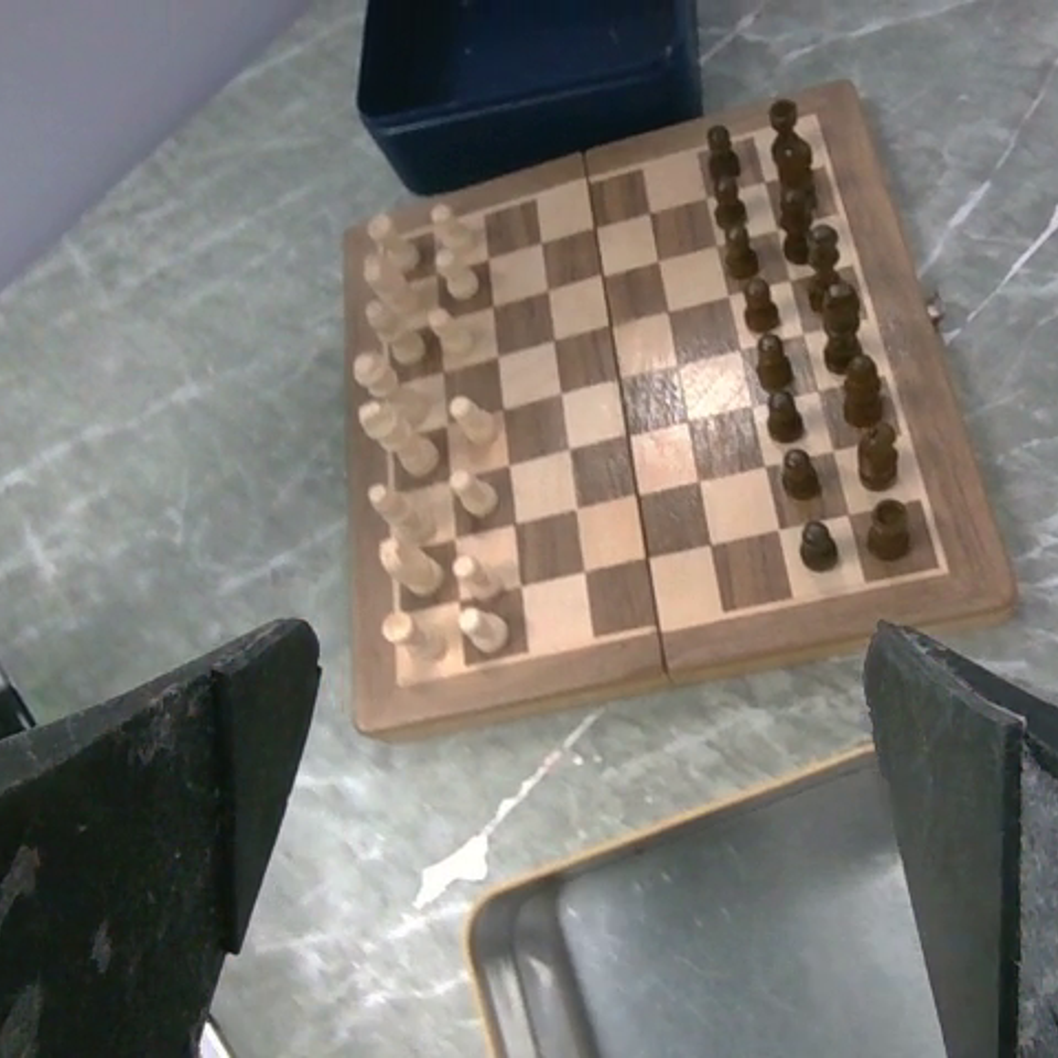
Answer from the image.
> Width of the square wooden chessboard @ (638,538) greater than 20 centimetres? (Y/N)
Y
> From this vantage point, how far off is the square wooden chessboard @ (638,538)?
42.3 centimetres
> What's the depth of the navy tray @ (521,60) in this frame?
58.3 centimetres
